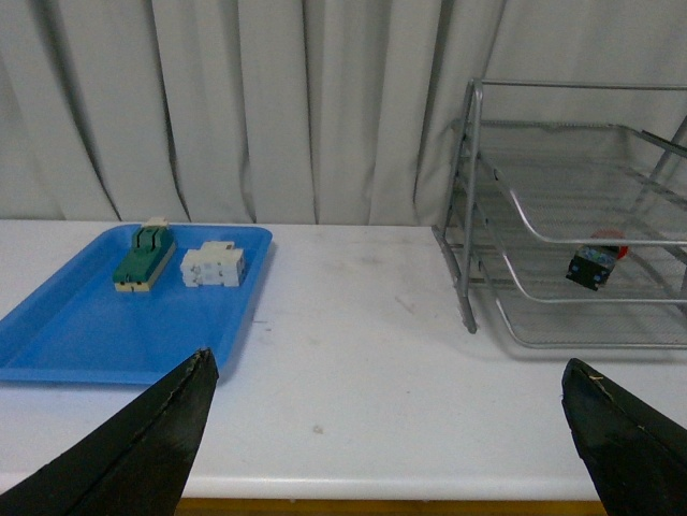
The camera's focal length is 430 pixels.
Query: Determine the physical width of the white terminal block at (214, 266). Tell me briefly.
Result: Around 0.084 meters across.
Query: The green-topped switch block at (143, 255) is how far from the white terminal block at (214, 266)? Tell me briefly.
Result: About 0.111 meters.
Query: Compute the depth of the white terminal block at (214, 266) in camera coordinates. Answer in a sentence.
Result: It's 0.577 meters away.
